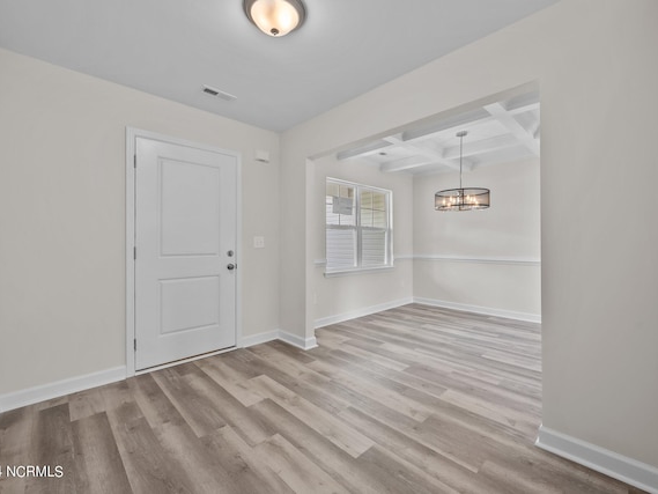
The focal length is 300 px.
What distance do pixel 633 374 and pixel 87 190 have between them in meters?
3.78

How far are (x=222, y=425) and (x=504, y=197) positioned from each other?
498 cm

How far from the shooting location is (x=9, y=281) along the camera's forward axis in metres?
2.12

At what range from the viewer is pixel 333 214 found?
15.0ft

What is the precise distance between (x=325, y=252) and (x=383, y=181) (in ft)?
6.20

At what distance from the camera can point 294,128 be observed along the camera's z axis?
139 inches

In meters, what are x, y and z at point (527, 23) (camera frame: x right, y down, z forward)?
(1.21, -1.35, 1.80)

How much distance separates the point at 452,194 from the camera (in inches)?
154

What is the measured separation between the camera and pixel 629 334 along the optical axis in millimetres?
1480

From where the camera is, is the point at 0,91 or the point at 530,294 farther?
the point at 530,294

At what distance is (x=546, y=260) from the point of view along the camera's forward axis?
1.73m

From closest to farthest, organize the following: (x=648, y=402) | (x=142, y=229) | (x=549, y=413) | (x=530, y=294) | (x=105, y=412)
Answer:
(x=648, y=402) < (x=549, y=413) < (x=105, y=412) < (x=142, y=229) < (x=530, y=294)

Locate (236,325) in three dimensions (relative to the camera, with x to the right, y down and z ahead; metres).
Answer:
(-1.04, 0.88, 3.33)

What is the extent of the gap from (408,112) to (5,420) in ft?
11.8

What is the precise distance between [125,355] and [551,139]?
3564mm

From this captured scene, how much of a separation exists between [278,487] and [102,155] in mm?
2764

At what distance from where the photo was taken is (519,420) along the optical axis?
196 centimetres

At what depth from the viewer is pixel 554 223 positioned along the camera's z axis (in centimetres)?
169

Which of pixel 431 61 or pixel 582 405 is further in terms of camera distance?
pixel 431 61

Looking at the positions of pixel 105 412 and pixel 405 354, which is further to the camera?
pixel 405 354

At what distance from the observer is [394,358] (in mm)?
3059

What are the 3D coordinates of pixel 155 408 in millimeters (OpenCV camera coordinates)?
(-1240, 1158, 2126)

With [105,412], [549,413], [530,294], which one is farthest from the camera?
[530,294]
